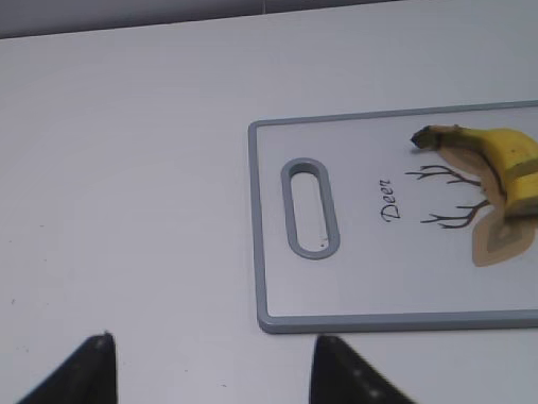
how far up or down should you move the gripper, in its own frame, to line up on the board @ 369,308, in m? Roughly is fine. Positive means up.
-0.10
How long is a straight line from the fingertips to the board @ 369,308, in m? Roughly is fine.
0.27
